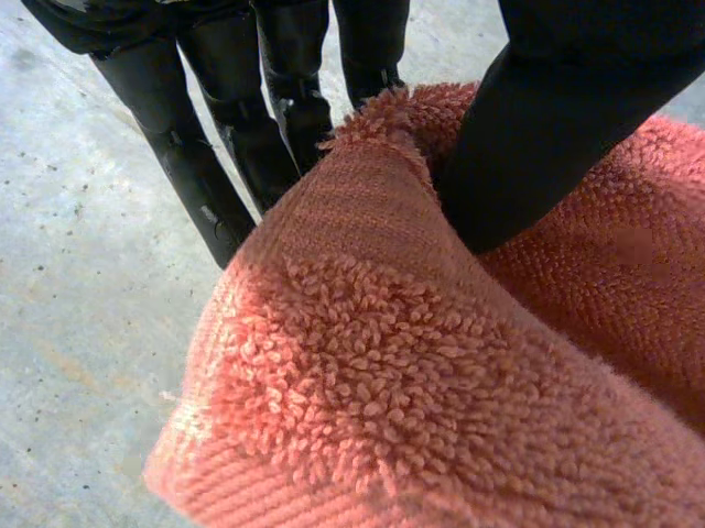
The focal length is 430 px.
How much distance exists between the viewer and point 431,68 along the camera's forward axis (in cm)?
82.5

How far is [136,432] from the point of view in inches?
23.75

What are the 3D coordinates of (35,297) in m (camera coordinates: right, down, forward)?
(-0.475, 0.045, 0.641)

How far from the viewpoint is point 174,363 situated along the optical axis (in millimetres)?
634

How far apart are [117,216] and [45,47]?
14.10 inches

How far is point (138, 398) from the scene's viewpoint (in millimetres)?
616

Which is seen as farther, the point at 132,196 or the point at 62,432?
the point at 132,196

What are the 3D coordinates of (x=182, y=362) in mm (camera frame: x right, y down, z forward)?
(-252, 140, 635)

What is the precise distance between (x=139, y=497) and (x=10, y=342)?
0.961 ft

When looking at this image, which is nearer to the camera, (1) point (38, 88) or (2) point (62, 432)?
(2) point (62, 432)

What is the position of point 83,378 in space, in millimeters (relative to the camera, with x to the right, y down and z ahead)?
(-388, 160, 616)

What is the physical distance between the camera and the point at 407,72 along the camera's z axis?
81.7 cm

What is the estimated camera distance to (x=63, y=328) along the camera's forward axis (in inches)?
24.89

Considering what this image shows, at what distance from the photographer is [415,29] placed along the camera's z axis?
0.847m

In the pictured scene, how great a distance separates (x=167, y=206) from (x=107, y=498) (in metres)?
0.431

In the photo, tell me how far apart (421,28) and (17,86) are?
2.419ft

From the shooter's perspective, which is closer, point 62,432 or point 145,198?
point 62,432

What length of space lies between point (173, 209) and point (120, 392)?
289 millimetres

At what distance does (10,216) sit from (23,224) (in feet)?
0.086

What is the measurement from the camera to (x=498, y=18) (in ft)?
2.876

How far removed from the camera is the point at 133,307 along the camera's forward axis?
0.650 metres
